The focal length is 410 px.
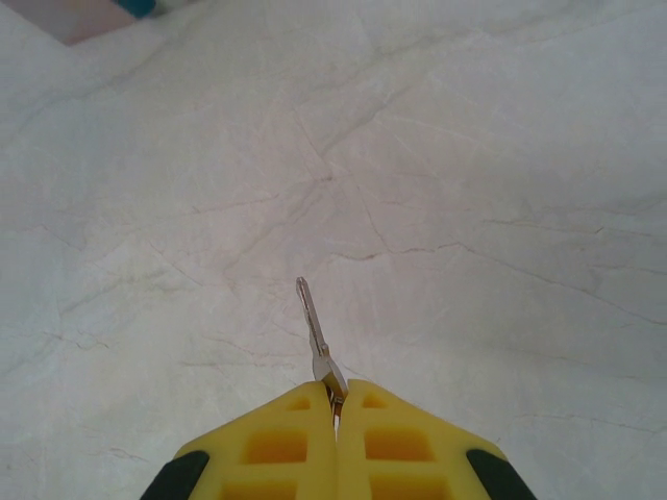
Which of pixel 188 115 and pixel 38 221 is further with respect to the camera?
pixel 38 221

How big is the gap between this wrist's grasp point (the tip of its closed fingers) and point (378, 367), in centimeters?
11.9

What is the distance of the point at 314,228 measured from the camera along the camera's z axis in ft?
0.78

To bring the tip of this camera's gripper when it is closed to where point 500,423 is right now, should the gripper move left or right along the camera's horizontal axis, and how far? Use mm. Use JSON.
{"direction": "right", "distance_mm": 75}

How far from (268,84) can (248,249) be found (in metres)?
0.11

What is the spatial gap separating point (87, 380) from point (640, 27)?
38.3 centimetres

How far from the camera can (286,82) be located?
269 millimetres

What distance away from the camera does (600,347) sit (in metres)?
0.17

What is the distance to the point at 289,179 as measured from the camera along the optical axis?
252 millimetres

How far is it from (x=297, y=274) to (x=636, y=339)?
16.2 cm

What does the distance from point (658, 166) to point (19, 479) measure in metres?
0.43

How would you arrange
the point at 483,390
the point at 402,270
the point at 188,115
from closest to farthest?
the point at 483,390
the point at 402,270
the point at 188,115

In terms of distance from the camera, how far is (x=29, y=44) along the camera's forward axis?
0.41 metres

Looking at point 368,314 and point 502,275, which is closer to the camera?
point 502,275

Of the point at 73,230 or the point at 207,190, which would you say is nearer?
the point at 207,190

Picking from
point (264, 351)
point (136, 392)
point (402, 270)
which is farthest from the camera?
point (136, 392)

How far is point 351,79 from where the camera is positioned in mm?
249

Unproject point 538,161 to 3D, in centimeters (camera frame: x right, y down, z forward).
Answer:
(10.2, -4.3, 19.7)

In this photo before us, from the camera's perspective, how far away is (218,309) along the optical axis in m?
0.25

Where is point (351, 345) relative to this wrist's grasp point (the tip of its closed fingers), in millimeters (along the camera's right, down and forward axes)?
(11, 14, 122)

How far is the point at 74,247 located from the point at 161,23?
195 millimetres

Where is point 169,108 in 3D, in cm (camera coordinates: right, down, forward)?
(-12.0, -10.8, 30.8)

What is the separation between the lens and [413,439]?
0.231 feet

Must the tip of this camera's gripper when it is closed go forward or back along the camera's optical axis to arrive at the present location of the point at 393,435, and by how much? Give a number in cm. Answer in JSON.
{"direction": "back", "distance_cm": 2.2}

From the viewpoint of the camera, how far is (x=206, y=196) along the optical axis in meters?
0.28

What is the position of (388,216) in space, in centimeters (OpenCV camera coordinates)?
(3.2, -1.9, 22.2)

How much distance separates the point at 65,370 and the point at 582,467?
32.2 centimetres
